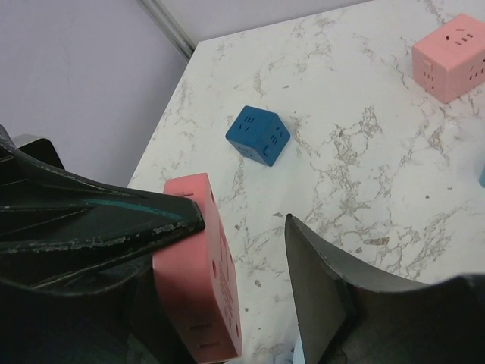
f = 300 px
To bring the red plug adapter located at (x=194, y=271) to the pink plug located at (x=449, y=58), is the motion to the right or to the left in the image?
Right.
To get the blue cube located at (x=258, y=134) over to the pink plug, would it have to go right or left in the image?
Right.
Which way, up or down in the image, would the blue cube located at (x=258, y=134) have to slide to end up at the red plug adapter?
Down.
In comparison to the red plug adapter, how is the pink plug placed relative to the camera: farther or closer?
Farther.
